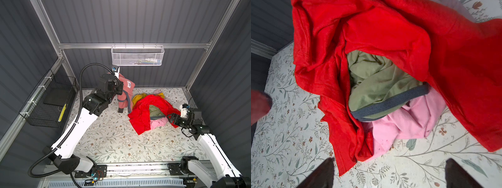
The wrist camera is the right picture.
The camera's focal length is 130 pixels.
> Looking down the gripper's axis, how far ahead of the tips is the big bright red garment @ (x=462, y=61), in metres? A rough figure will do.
0.16 metres.
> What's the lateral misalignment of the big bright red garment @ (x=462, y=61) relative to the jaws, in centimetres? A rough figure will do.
Best guess: 13 centimetres to the right.
